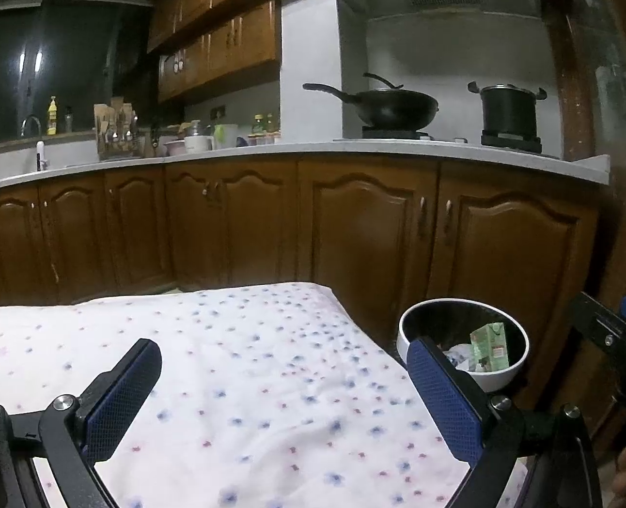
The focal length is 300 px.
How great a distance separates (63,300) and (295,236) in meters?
1.179

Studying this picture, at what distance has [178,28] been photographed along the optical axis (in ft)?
4.475

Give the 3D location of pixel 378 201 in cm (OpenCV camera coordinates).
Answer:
(18.4, -14.6, 81.4)

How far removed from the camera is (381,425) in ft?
0.826

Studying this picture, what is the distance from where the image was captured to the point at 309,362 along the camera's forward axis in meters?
0.356

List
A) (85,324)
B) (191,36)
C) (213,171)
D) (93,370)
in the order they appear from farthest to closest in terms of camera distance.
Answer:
(191,36), (213,171), (85,324), (93,370)

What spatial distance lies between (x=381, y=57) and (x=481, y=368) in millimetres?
1387

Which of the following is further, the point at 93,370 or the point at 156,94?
the point at 156,94

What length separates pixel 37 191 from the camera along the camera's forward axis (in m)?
0.892

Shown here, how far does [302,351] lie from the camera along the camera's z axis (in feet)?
1.240

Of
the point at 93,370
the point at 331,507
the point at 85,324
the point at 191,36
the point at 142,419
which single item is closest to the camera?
the point at 331,507

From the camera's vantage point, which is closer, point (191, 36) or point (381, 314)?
point (381, 314)

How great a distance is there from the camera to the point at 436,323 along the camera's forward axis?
46.8 cm

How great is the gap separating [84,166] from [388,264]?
4.508ft

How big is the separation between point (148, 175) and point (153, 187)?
2.93 inches

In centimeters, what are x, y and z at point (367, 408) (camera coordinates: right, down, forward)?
(6.0, 15.8, 27.6)

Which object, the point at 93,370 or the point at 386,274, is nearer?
the point at 93,370

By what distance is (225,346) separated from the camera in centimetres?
37.7

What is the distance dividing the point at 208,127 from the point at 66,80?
1169 millimetres

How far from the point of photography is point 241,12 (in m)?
1.209

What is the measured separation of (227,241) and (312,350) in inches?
37.56

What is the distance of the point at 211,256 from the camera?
133.1 centimetres

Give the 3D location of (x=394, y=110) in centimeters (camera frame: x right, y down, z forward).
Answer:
(28.0, -47.5, 89.4)
